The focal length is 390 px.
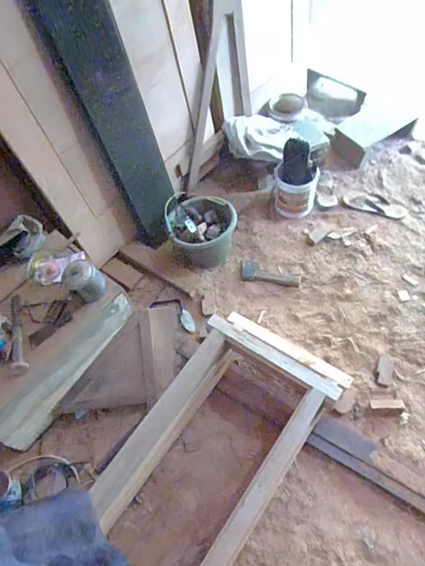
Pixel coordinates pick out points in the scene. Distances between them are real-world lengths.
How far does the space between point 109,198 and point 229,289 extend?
651 mm

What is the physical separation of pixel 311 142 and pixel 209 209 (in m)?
0.785

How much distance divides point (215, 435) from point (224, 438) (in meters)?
0.036

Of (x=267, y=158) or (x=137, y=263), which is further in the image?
(x=267, y=158)

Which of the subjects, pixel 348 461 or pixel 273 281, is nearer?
pixel 348 461

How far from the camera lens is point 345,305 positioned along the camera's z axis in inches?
64.73

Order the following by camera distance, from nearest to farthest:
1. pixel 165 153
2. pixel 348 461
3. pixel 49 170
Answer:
pixel 348 461, pixel 49 170, pixel 165 153

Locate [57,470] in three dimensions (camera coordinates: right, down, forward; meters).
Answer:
(-0.549, 0.663, 1.338)

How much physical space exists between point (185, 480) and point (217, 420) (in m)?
0.230

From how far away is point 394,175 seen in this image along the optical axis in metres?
2.123

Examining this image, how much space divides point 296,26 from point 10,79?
71.24 inches

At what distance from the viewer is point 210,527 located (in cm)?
119.9

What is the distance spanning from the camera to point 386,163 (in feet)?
7.086

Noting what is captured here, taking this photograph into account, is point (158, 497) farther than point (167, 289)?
No

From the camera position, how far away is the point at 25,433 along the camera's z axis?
4.381ft

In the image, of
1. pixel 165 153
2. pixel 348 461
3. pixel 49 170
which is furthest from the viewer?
pixel 165 153

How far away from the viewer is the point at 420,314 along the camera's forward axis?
158.6 centimetres

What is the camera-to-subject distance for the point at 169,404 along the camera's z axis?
4.205 feet

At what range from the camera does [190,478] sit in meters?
1.320

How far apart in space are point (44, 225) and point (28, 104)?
1.558ft

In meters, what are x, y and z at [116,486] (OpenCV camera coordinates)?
(-0.294, 0.623, 1.156)

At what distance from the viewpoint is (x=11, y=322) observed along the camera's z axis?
1.342 metres

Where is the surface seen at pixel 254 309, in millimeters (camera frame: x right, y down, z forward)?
(179, 116, 1671)
